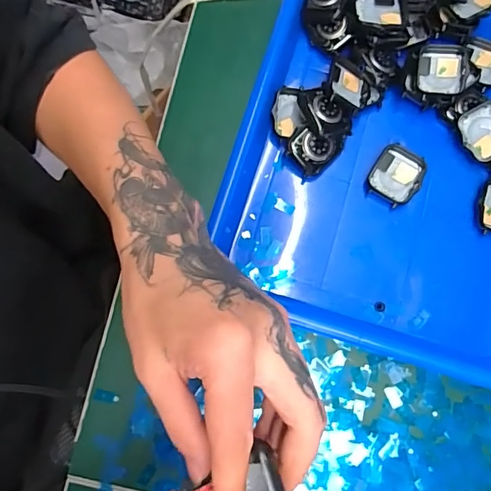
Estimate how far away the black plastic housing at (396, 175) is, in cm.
35.6
